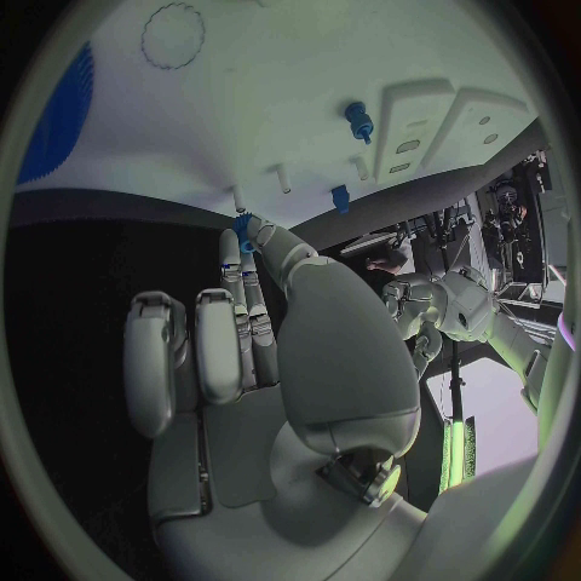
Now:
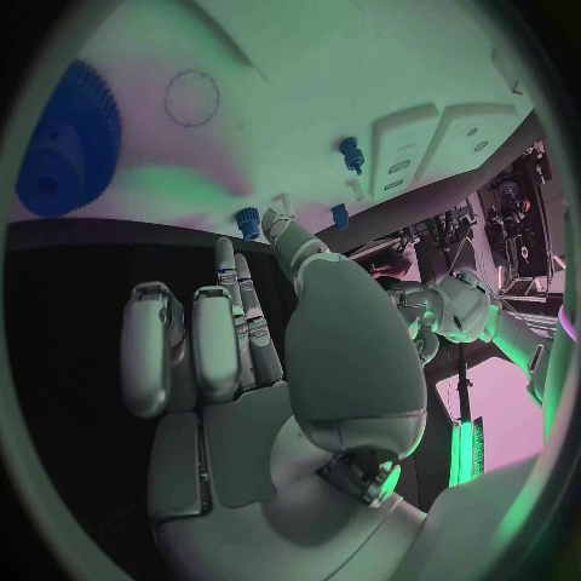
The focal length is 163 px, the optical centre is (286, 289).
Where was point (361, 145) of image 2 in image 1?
[369, 112]
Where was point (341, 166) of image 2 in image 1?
[347, 135]
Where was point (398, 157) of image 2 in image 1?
[408, 135]
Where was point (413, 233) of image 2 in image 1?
[410, 228]
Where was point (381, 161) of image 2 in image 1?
[390, 136]
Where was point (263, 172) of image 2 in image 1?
[256, 134]
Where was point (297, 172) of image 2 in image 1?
[295, 138]
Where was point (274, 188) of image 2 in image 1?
[269, 155]
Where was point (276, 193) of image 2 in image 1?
[272, 162]
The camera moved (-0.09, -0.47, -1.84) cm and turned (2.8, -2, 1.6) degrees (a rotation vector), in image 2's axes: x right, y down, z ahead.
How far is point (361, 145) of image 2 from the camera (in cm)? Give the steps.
In image 1: (369, 112)
Lens distortion: too large to triangulate
Depth: about 9.9 cm
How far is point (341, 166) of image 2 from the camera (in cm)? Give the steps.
In image 1: (347, 135)
Lens distortion: too large to triangulate
Depth: about 12.1 cm
